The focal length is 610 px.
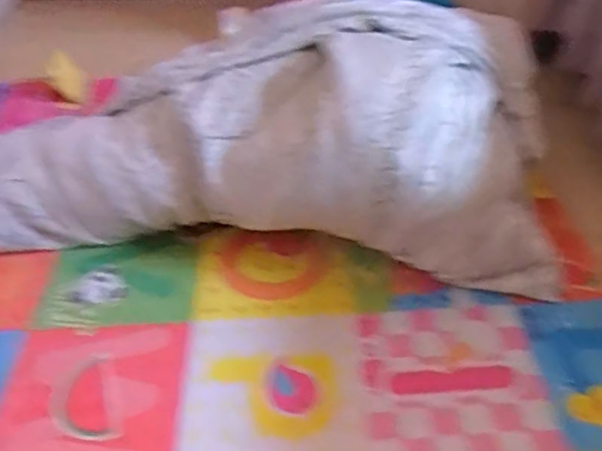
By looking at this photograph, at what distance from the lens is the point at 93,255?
91.0 cm

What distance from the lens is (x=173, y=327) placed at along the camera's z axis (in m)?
0.797

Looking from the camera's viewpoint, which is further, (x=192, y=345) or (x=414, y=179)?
(x=192, y=345)

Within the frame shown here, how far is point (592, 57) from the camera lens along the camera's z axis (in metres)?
1.062

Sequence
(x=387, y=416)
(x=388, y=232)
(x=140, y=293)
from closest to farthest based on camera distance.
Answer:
1. (x=387, y=416)
2. (x=388, y=232)
3. (x=140, y=293)

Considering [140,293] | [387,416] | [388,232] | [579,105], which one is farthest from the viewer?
[579,105]

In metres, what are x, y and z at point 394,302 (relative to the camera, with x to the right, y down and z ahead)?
(0.129, 0.107, 0.835)

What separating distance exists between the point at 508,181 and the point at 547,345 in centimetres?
21.2

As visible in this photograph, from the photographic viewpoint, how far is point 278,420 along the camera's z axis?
0.694 m

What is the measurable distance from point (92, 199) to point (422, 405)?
53.2 centimetres

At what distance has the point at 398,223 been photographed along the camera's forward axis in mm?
750

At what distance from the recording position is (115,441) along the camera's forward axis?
67.7cm

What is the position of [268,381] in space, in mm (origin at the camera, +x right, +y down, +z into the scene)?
(-39, 189, 735)

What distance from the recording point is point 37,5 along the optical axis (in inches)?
66.08

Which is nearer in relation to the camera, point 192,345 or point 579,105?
point 192,345

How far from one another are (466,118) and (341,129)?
0.505ft

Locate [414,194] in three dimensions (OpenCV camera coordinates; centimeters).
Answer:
(13.3, -3.6, 70.3)

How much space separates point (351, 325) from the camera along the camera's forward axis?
2.580ft

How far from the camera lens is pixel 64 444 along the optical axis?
67.7 centimetres

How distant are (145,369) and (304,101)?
390 millimetres

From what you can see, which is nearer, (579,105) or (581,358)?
(581,358)

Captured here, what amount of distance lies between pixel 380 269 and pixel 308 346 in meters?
0.157

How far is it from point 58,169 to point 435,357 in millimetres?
573
